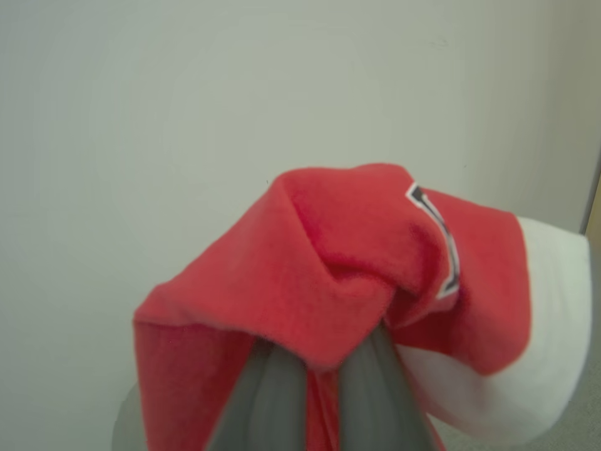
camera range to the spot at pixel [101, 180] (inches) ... 16.1
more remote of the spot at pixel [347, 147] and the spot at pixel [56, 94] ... spot at pixel [347, 147]
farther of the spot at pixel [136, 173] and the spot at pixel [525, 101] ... spot at pixel [525, 101]
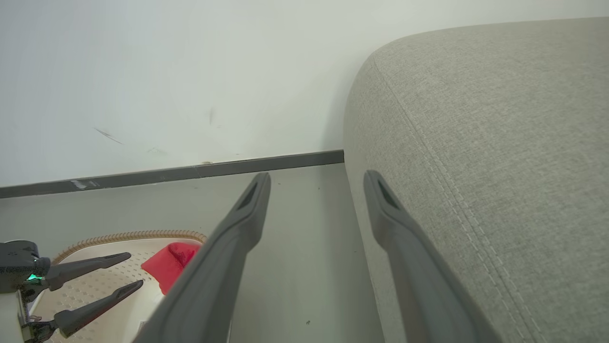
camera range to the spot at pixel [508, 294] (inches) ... 4.6
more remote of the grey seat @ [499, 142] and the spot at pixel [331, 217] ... spot at pixel [331, 217]
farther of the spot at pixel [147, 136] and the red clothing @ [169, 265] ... spot at pixel [147, 136]
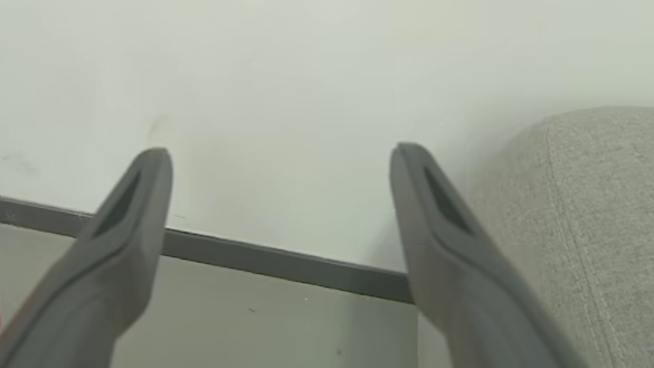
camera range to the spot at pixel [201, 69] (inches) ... 18.2
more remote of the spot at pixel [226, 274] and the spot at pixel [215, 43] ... spot at pixel [226, 274]
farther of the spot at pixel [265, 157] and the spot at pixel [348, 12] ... spot at pixel [265, 157]
